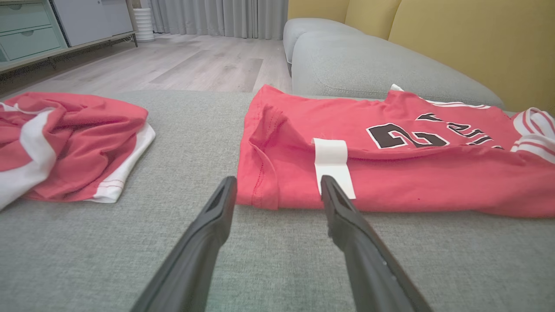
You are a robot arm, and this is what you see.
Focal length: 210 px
real distance the spot at <86, 135> to the spot at <94, 124> ... 2.3 centimetres.
viewer distance to the spot at <343, 118> ... 26.6 centimetres.
the spot at <265, 41> vs the spot at <86, 135> farther ... The spot at <265, 41>.
nearer item, the spot at <350, 65> vs the spot at <291, 166> ... The spot at <291, 166>.
the spot at <493, 209> z distance from camera ... 15.0 centimetres.
measured depth of the spot at <94, 124> ... 18.4 centimetres.
spatial distance the spot at <493, 209> to the spot at <265, 41> ... 334.6 centimetres.
